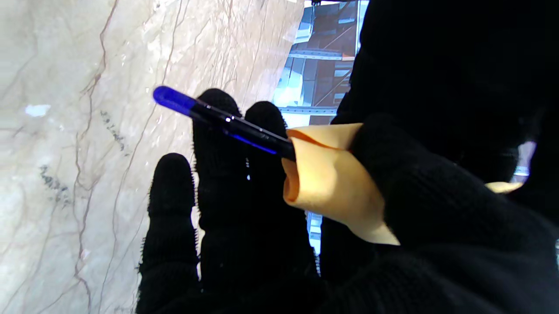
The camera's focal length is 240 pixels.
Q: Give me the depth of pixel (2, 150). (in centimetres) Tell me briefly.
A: About 12.0cm.
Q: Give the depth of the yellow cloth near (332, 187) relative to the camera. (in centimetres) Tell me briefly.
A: Around 7.5cm.
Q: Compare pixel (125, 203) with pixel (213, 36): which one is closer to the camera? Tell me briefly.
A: Pretty sure it's pixel (125, 203).
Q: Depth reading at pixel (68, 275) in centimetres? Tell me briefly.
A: Pixel (68, 275) sits about 16.8cm away.
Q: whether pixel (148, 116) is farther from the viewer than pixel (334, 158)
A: Yes
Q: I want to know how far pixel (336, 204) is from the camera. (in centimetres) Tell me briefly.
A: Estimated at 7.4cm.
